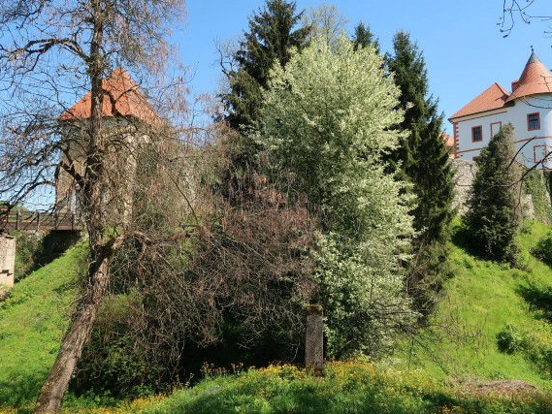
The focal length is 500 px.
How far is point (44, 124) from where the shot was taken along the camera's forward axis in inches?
344

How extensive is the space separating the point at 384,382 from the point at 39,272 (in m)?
21.1

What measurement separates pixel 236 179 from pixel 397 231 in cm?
512

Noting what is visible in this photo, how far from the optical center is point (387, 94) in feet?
55.2

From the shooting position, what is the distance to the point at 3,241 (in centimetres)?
2310

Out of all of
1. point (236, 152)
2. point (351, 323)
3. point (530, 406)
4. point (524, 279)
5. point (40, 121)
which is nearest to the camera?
point (530, 406)

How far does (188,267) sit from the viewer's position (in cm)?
1075

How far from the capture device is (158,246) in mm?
9355

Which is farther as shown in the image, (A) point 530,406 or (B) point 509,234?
(B) point 509,234

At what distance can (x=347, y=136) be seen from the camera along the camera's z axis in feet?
49.9

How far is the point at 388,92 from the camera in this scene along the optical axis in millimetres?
17102

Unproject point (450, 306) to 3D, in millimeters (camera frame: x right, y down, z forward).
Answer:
(6328, 3620, 17854)

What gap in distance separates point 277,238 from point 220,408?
6026 millimetres

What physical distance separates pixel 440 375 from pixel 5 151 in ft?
38.0

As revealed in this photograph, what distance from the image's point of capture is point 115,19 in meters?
9.00

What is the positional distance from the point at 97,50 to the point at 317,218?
7251 mm

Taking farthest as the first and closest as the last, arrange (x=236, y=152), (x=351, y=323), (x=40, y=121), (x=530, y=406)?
(x=236, y=152), (x=351, y=323), (x=40, y=121), (x=530, y=406)

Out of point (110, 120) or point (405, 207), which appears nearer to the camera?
point (110, 120)

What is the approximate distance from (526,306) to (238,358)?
11.8 metres

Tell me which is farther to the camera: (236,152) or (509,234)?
(509,234)

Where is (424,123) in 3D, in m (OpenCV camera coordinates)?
(5.74, -3.23, 19.07)

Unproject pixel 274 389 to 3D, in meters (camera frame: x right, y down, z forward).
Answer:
(-0.03, 2.68, 7.30)

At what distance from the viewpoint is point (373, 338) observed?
1288 centimetres
